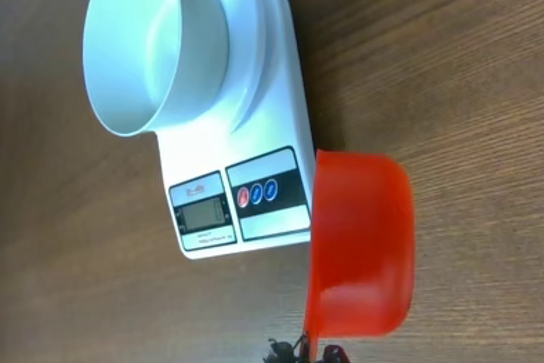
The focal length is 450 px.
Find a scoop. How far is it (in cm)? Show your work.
Position in the image: (361, 291)
Endpoints: (356, 336), (369, 154)
Size in the image = √((369 - 356)² + (336 - 154)²) = 182 px
Physical size ≈ 4.3 cm
Depth = focal length × physical size / size in the image = 450 × 4.3 / 182 = 10.6 cm
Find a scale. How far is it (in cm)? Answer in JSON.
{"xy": [200, 2], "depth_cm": 26.9}
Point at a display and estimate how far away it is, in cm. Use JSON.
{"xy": [203, 214], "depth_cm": 35.2}
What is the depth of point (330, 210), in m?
0.099
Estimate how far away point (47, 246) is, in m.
0.591
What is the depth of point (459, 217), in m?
0.243
